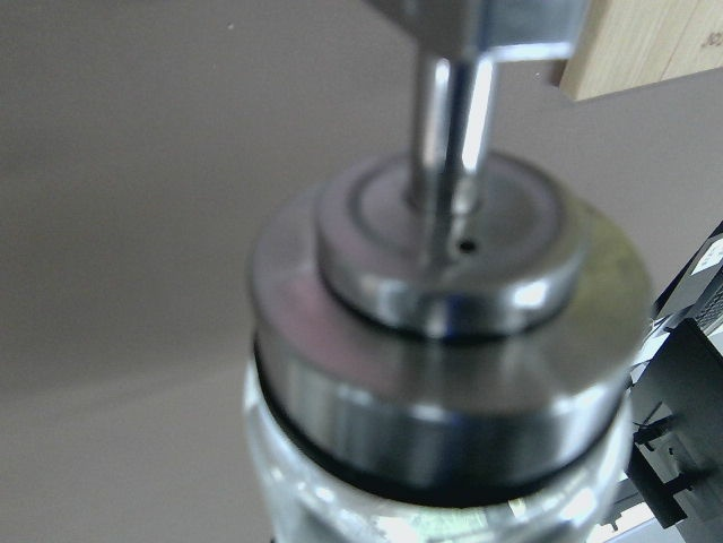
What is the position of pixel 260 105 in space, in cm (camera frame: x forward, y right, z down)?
(25.4, -5.0, -8.0)

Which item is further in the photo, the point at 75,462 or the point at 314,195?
the point at 75,462

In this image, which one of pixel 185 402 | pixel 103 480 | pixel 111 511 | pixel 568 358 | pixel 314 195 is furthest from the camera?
pixel 111 511

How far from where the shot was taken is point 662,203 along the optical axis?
0.484 meters

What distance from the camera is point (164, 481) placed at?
55.5cm

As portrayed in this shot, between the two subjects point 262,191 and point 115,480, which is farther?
point 115,480

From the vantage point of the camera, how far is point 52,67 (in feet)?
0.679

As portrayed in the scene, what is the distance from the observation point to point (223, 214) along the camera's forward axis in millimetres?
299

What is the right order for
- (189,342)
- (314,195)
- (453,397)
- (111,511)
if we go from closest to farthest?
(453,397) < (314,195) < (189,342) < (111,511)

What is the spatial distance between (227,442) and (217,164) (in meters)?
0.362

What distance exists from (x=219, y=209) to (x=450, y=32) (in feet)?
0.664

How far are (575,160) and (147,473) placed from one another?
1.609 feet

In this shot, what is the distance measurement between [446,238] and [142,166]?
166 millimetres

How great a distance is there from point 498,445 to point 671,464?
2.872 ft

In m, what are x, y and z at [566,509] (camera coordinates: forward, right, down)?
(0.213, 0.083, 0.098)

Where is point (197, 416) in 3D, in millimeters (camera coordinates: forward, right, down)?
(473, -150, 133)

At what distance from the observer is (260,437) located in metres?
0.194

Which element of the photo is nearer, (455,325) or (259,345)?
(455,325)

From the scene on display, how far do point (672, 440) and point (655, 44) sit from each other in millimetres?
729

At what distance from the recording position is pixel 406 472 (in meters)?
0.154

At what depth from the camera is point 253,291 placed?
354 millimetres

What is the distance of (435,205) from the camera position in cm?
17.3

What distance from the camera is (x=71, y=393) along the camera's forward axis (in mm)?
376
